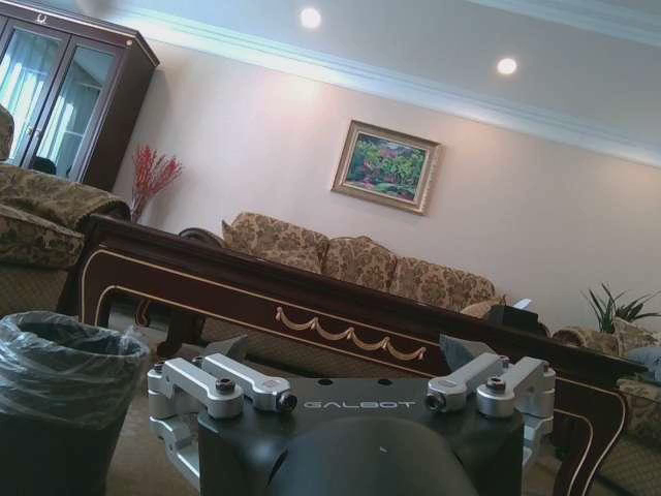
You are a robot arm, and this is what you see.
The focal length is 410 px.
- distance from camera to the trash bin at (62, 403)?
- 598mm.
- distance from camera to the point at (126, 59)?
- 3099mm.
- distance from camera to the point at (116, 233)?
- 1215mm.
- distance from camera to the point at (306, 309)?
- 1197mm.
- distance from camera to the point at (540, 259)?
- 3277mm.
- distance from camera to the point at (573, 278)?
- 3253mm.
